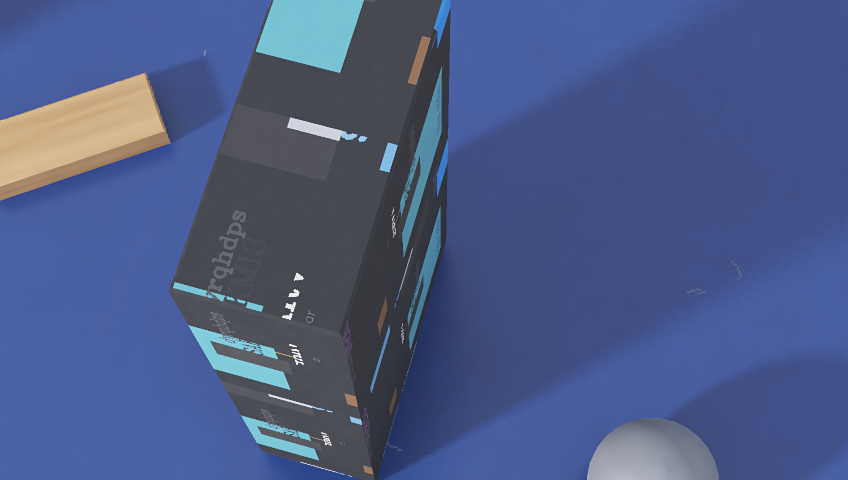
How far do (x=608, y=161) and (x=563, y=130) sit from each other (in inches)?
0.75

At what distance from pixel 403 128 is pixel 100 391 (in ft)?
0.673

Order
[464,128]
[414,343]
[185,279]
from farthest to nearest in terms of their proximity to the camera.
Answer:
[464,128], [414,343], [185,279]

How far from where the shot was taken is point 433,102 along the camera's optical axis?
35.7 cm

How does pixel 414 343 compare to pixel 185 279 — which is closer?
pixel 185 279

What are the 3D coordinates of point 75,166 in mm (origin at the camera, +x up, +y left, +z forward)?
(25, 117, 501)

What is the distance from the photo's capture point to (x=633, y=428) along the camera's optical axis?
1.463 ft

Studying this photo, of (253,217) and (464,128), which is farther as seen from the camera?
(464,128)

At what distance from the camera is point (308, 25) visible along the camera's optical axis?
1.078 ft

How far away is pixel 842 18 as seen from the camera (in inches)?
20.67

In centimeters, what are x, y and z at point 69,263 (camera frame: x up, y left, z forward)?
(-0.8, 11.9, 49.8)

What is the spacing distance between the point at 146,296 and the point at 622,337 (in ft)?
0.518

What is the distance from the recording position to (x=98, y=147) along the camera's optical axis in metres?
0.498

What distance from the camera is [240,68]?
1.708ft

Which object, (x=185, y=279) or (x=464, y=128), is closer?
(x=185, y=279)

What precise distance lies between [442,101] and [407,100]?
55 mm

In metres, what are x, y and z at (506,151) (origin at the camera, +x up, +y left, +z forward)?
(0.030, -0.028, 0.510)

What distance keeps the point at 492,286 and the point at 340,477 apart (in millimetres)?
80

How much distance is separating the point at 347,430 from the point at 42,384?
0.438ft

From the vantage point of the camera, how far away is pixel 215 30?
0.525 meters

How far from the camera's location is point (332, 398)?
0.366 meters

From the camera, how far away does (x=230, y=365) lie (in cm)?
36.3

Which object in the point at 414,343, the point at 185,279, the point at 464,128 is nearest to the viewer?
the point at 185,279
